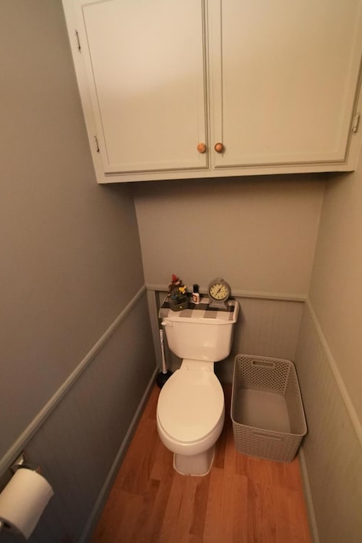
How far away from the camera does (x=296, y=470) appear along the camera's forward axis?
132 centimetres

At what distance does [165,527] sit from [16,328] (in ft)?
4.00

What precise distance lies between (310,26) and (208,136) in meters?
0.47

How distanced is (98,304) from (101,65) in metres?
1.05

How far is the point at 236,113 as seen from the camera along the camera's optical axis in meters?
0.88

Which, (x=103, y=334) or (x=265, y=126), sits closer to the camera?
(x=265, y=126)

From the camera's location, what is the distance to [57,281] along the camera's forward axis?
94 cm

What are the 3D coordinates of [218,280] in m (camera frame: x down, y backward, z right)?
(0.05, -1.47, 0.25)

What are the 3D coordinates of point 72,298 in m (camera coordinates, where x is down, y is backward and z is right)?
(0.11, -1.02, -0.46)

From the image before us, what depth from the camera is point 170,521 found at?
1.21 metres

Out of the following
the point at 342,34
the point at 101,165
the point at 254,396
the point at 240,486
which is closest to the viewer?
the point at 342,34

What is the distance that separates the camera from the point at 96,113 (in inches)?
39.9

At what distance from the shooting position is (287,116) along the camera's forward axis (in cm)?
84

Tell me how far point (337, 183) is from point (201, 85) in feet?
2.39

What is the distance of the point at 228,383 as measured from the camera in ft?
5.92

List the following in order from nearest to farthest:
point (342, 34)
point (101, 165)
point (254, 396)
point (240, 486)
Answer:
point (342, 34) < point (101, 165) < point (240, 486) < point (254, 396)

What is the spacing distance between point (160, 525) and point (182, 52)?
211 cm

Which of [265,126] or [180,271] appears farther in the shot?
[180,271]

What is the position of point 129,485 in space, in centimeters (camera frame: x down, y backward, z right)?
(117, -136, -27)

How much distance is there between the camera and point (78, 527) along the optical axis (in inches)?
44.4

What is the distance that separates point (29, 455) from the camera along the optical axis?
2.90 feet

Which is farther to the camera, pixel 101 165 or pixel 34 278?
pixel 101 165

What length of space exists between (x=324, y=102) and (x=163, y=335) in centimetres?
149
